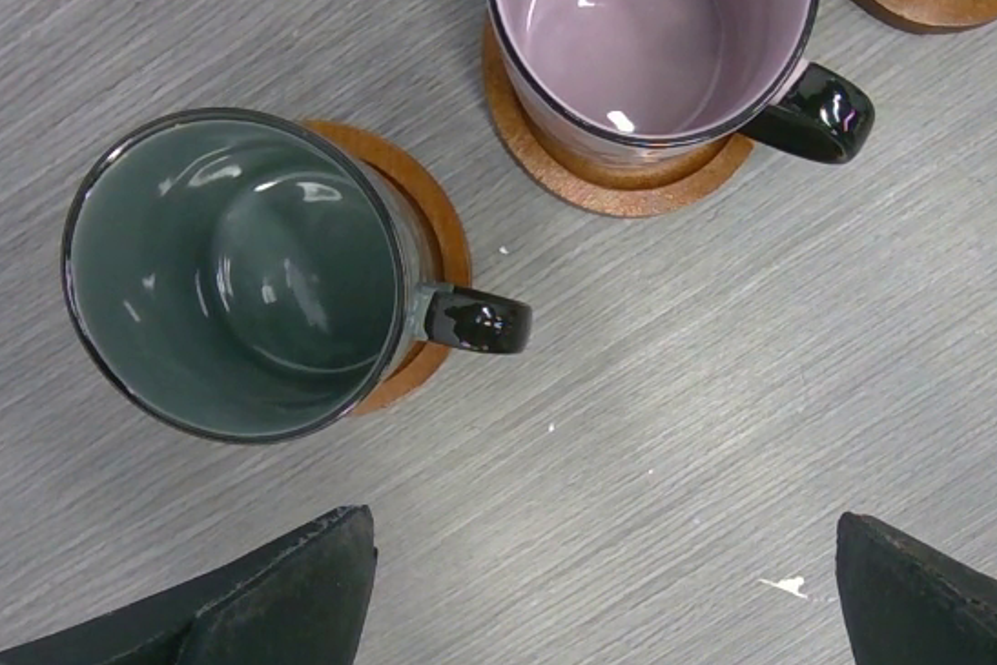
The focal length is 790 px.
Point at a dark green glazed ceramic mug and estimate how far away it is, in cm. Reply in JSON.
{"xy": [254, 286], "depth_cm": 28.8}
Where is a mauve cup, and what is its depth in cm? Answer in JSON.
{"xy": [657, 70], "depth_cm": 28.8}
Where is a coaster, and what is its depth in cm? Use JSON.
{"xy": [646, 192], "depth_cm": 29.6}
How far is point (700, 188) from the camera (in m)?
0.300
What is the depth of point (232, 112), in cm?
20.1
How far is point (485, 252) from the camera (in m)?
0.307
